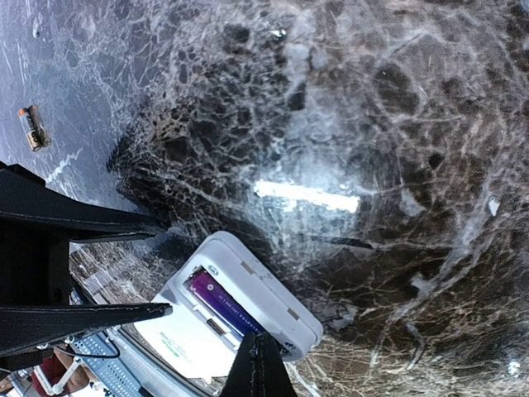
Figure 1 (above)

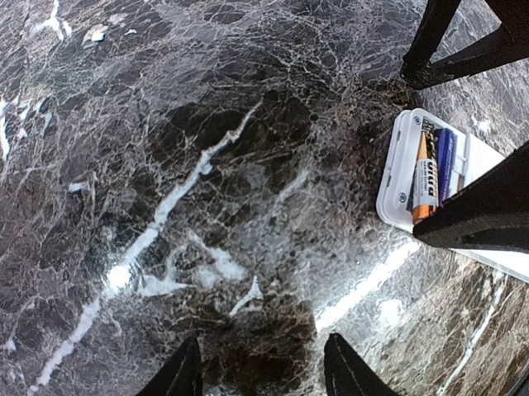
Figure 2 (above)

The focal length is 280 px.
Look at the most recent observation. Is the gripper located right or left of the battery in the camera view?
Left.
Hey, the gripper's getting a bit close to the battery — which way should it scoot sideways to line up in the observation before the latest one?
Left.
